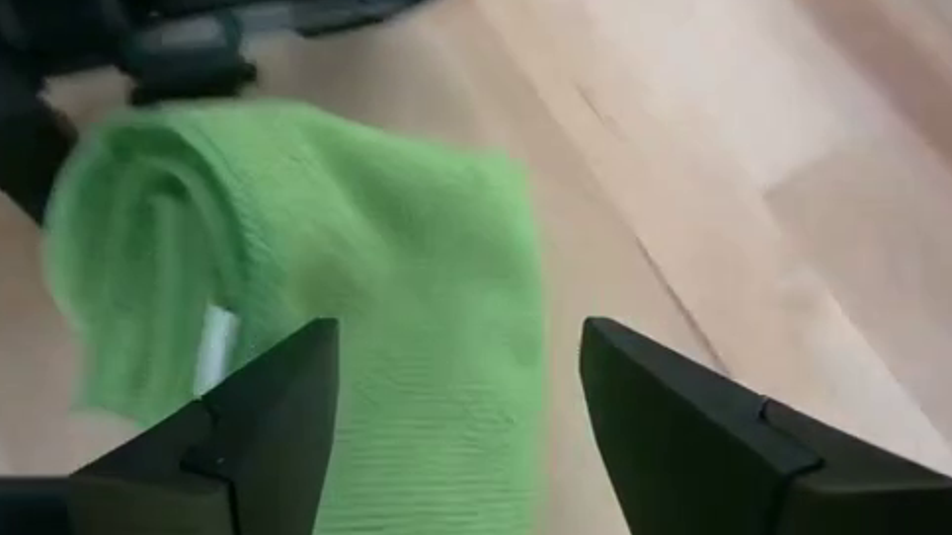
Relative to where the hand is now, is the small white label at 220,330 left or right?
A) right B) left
B) left

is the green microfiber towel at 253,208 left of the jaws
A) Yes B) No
A) Yes

